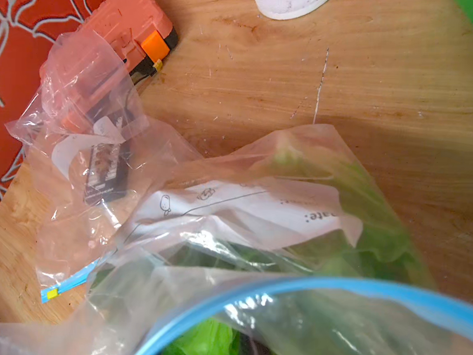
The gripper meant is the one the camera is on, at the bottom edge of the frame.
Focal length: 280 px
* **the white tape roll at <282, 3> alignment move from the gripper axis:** 11 centimeters to the right and 12 centimeters up
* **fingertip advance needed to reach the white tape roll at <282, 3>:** 38 centimeters
